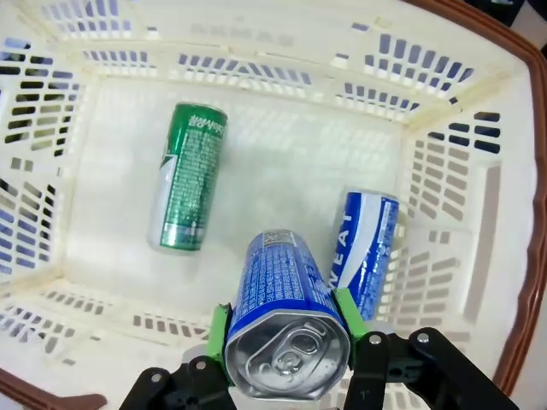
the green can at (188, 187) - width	5.2 centimetres.
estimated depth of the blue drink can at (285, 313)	10.0 centimetres.
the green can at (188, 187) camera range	25.8 centimetres.
